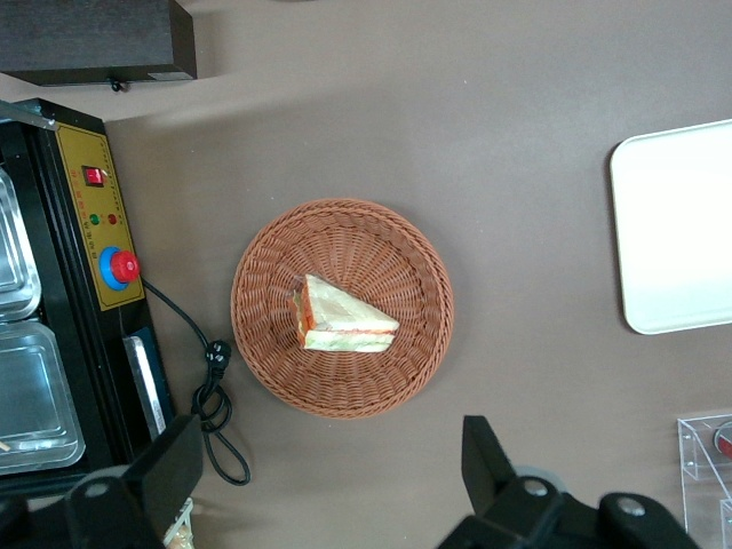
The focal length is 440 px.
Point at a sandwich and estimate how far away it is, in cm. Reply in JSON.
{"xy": [342, 321], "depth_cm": 52.1}
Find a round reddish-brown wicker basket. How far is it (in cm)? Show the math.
Position in the image: (389, 240)
Edge pixels: (231, 309), (453, 309)
Span in the image = 453 - 231 = 222 px
Actual span: about 28.9 cm
Depth = focal length * actual span / span in the image = 440 * 28.9 / 222 = 57.3 cm
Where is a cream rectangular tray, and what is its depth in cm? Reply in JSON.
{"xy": [674, 229], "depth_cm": 58.4}
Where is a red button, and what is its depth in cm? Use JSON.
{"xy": [119, 267], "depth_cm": 56.3}
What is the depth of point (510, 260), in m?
0.607
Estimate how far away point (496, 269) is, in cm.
61.0
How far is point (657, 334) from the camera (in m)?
0.607
